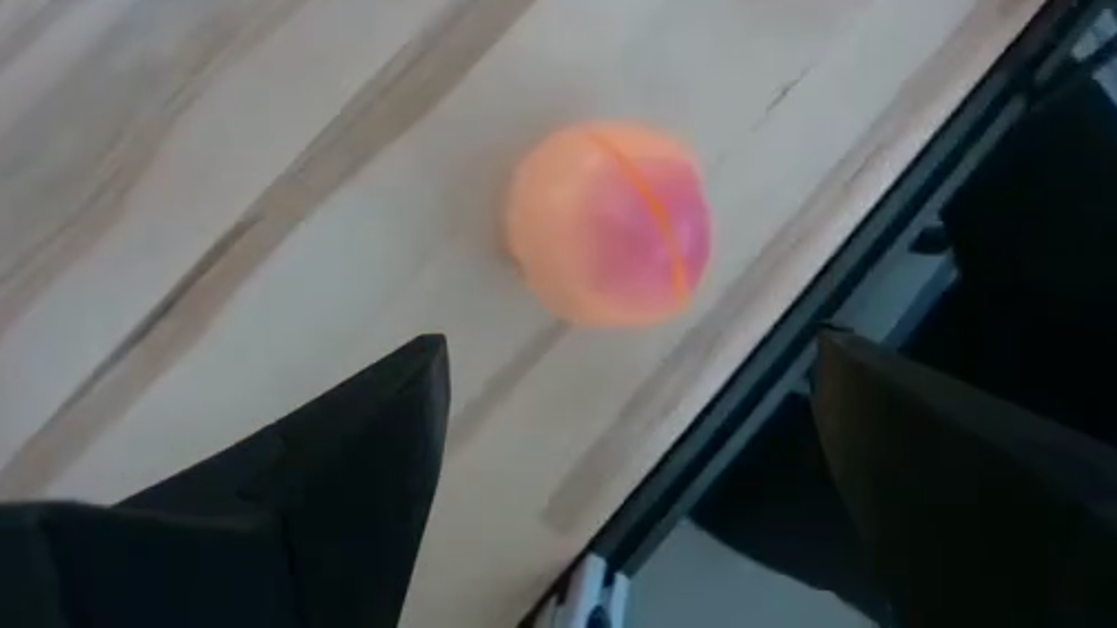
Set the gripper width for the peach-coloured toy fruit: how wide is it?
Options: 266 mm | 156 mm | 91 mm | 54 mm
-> 54 mm
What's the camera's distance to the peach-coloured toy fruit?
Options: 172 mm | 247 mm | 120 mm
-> 172 mm
